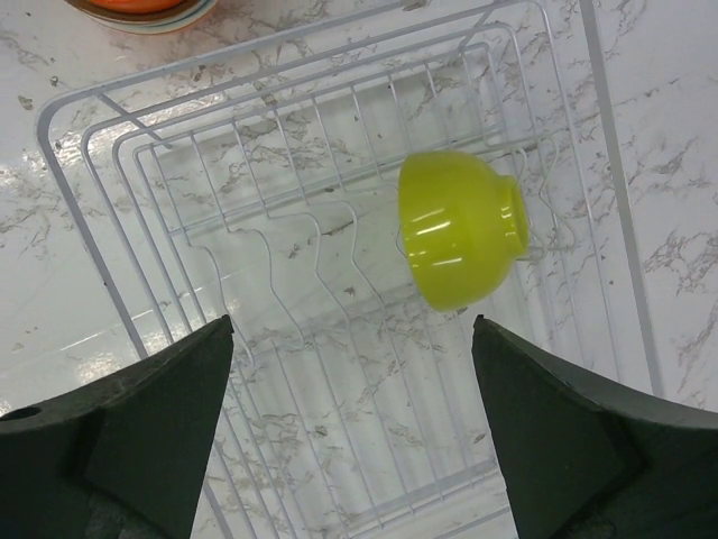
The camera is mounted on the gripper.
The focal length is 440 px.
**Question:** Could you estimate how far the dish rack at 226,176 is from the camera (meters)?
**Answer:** Its depth is about 0.338 m.

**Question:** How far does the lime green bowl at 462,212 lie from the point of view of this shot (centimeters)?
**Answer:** It's roughly 26.1 cm from the lens.

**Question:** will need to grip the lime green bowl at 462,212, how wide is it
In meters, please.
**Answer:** Maybe 0.079 m.

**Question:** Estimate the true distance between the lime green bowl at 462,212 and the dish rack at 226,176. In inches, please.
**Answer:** Roughly 7.3 in in a straight line.

